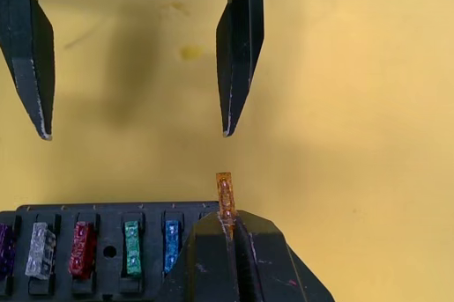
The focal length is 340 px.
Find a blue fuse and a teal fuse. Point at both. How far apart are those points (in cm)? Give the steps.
Blue fuse: pixel (171, 225), depth ≈ 12.6 cm
Teal fuse: pixel (131, 225), depth ≈ 12.5 cm
Gap across the image ≈ 1.4 cm
Depth gap = 12.6 − 12.5 = 0.1 cm
Straight-line distance = √(gap across the image² + depth gap²) = √(1.4² + 0.1²) = 1.4 cm
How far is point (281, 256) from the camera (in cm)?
7.2
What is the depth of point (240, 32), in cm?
13.3
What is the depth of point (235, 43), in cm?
13.4
